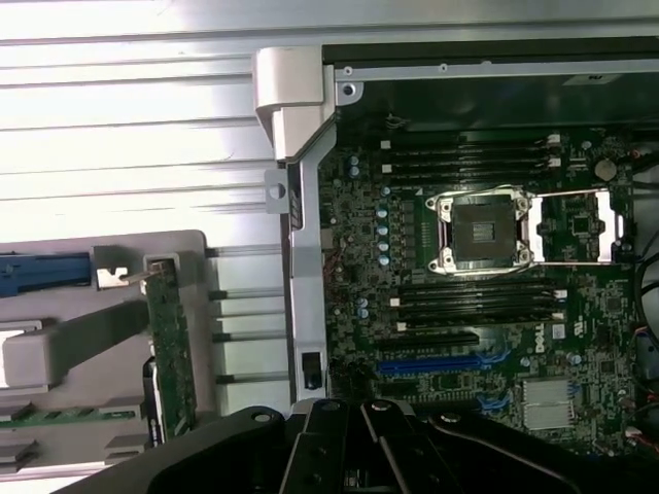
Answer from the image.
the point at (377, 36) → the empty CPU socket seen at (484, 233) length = 20 cm
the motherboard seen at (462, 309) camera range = 36 cm
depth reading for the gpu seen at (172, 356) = 32 cm
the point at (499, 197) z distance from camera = 36 cm
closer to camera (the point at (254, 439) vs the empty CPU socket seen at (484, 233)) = the point at (254, 439)
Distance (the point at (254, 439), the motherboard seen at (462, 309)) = 30 cm
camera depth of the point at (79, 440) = 37 cm
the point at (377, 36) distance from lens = 37 cm
